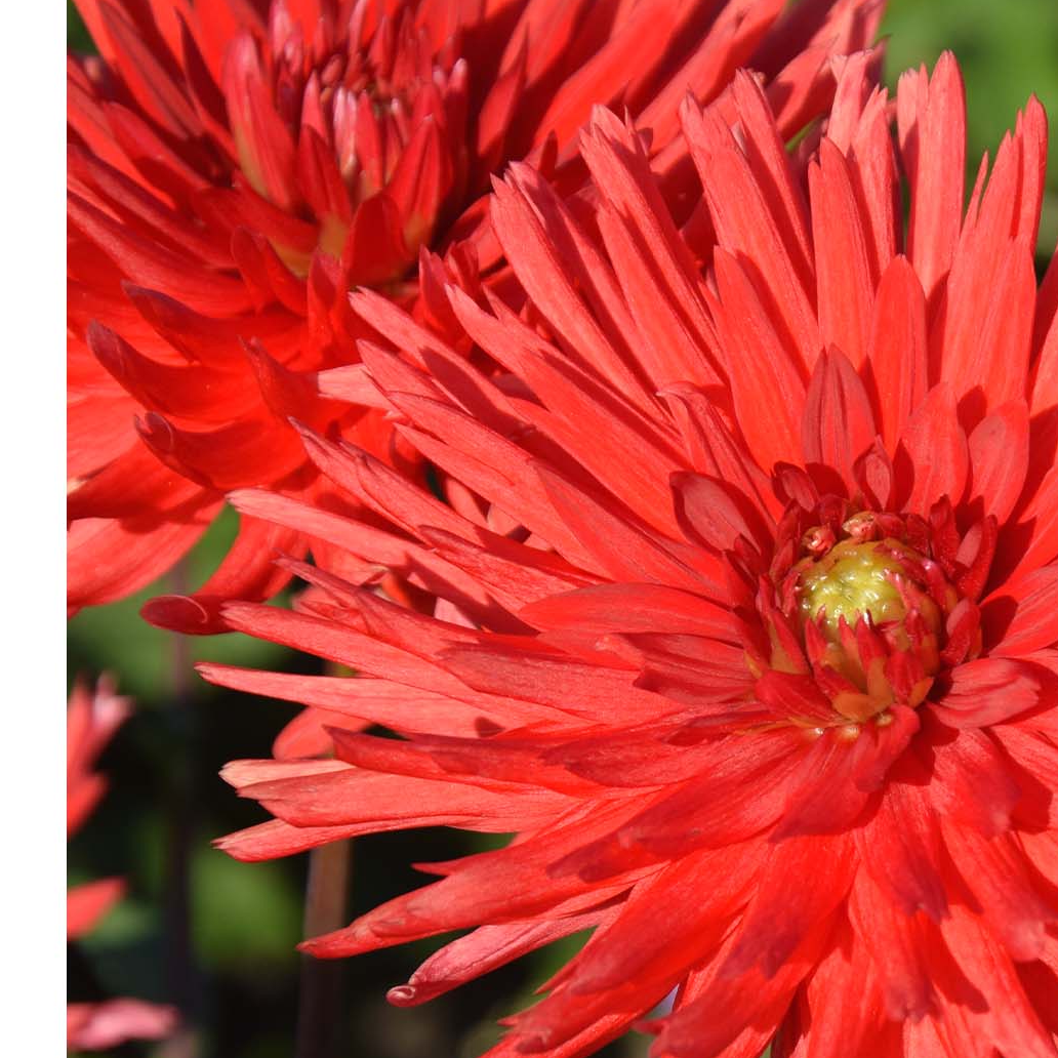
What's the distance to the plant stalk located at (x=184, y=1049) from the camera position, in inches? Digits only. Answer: 16.8
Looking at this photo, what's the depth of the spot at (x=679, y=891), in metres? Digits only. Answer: 0.301
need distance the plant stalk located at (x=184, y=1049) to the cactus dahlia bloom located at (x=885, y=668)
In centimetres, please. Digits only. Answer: 16.0
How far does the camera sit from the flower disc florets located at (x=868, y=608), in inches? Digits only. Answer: 12.4
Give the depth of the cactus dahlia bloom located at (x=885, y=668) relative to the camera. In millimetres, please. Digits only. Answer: 313
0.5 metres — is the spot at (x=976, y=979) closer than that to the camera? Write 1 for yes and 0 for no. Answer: 1
